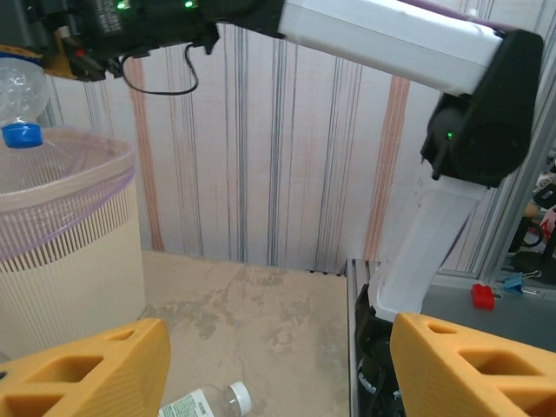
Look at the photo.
Compare pixel 539,360 with pixel 471,42: which one is closer to the camera?
Answer: Pixel 539,360
Where in the image can you see a white cap?
Answer: 241,398
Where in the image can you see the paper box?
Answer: No paper box in view
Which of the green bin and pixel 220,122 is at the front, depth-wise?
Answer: No green bin in this image
For this image, determine the depth of pixel 470,94. Measure in centimetres. Round it. Don't use digits.
Answer: Twenty-nine centimetres
